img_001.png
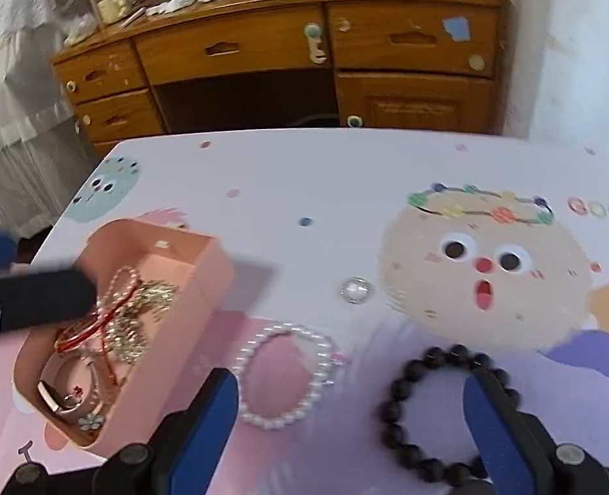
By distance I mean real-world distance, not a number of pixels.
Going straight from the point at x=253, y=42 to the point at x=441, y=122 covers 17 in.
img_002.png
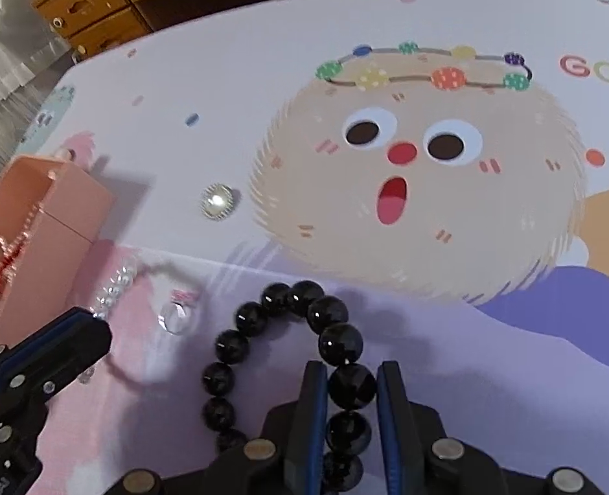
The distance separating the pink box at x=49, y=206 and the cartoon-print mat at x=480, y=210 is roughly 10 in.
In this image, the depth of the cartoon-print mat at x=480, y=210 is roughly 6 in.
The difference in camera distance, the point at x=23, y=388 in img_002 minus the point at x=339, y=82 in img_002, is -5 in.
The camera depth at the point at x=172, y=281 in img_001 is 13 in.
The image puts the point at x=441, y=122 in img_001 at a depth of 32 in.
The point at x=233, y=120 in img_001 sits 48 in from the camera.
